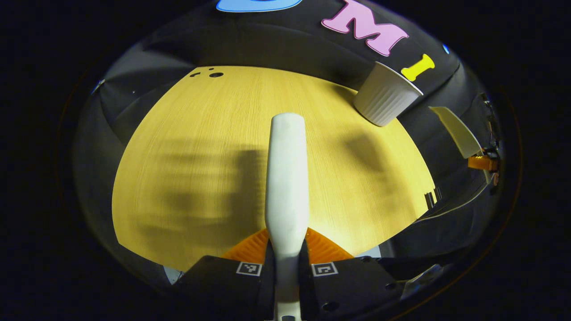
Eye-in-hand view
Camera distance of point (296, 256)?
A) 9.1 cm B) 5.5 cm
A)
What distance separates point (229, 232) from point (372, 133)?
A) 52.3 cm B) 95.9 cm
A)
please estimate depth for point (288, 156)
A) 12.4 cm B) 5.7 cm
A)
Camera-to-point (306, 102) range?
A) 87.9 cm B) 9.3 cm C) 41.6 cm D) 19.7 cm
C)
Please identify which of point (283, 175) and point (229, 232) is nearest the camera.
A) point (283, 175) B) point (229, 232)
A)
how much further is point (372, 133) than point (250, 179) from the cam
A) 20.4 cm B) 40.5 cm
A)
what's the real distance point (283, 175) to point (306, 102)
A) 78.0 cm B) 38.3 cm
B)
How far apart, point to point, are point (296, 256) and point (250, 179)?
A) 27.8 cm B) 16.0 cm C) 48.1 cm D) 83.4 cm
B)
